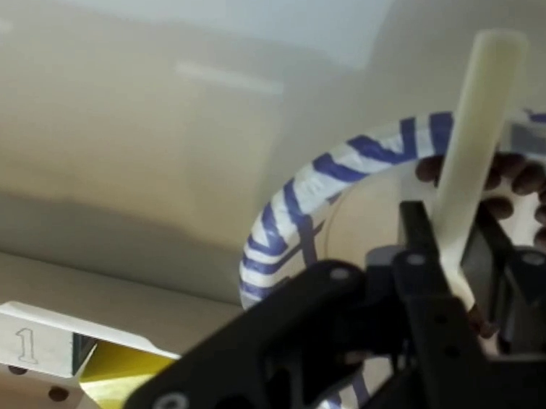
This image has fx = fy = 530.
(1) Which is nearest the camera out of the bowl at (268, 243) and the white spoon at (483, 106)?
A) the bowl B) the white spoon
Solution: B
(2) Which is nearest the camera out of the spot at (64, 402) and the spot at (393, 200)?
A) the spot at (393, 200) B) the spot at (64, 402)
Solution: A
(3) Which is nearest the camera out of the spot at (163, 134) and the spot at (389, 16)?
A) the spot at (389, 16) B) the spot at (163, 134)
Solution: A
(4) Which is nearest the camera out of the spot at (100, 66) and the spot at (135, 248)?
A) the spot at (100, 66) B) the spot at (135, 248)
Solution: A
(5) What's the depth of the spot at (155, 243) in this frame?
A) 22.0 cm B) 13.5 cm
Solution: A
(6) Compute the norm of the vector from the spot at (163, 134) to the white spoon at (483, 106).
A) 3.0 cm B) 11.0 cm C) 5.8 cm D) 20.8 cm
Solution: B
